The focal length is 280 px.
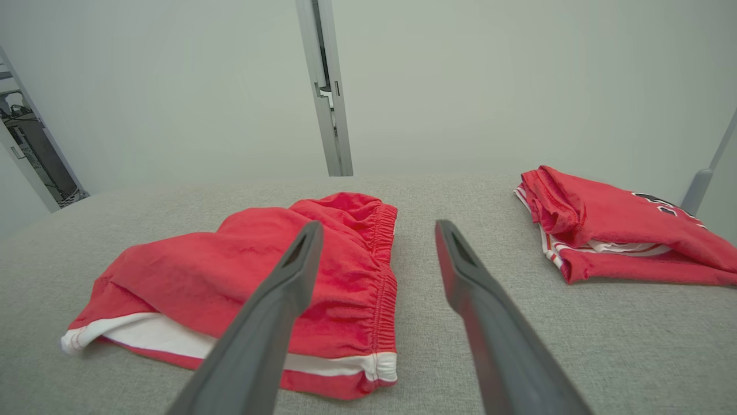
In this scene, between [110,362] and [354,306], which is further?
[110,362]

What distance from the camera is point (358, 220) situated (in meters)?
0.294

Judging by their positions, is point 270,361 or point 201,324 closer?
point 270,361

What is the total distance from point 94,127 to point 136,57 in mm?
331

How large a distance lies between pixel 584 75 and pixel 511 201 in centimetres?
49.3

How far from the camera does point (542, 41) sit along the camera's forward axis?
620 millimetres

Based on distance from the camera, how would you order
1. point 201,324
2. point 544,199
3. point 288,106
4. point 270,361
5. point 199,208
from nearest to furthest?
point 270,361, point 201,324, point 544,199, point 199,208, point 288,106

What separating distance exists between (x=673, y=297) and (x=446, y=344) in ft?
0.691

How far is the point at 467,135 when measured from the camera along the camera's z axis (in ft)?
2.453

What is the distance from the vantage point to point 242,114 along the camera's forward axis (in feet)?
2.659

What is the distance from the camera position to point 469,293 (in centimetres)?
7.9

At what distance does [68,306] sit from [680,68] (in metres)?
1.165

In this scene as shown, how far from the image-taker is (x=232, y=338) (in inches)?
2.45

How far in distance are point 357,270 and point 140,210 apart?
0.463 metres

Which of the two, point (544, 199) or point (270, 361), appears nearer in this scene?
point (270, 361)

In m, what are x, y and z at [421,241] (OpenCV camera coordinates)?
(0.061, 0.041, 0.326)

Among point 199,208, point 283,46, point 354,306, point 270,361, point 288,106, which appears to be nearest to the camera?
point 270,361

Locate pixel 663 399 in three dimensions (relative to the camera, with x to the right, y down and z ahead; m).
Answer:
(0.196, 0.128, 0.174)

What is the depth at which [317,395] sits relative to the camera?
0.202 m

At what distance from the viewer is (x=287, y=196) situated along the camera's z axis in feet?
1.491

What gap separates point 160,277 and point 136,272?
1.24 inches

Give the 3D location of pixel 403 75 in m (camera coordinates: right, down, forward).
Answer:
(0.088, -0.322, 0.696)

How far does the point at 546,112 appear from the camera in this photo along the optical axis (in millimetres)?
693
